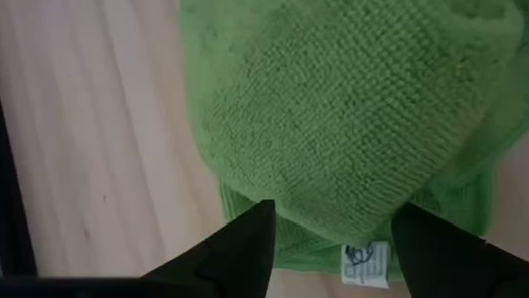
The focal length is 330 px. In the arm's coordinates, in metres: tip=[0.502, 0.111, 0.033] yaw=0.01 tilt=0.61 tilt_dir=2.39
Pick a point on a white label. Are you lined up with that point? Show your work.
White label: pixel (366, 263)
Where the gripper would land, going straight down: (341, 219)
Gap right in the picture ≈ 0.004 m
Gap up in the picture ≈ -0.018 m
Picture right, in the arm's axes = (cos(yaw), sin(yaw)) = (cos(0.01), sin(0.01)) = (1.000, 0.010)
Picture up, in the arm's axes = (-sin(yaw), cos(yaw)) = (-0.010, 1.000)
Move = gap right × picture right + gap up × picture up = 0.004 × (1.000, 0.010) + (-0.018) × (-0.010, 1.000) = (0.004, -0.018) m
Target = tip + move = (0.502, 0.111) + (0.004, -0.018) = (0.506, 0.093) m
Length of the move = √(0.004² + (-0.018)²) = 0.018 m
Lined up (within 0.02 m)? 0.018 < 0.02, so yes
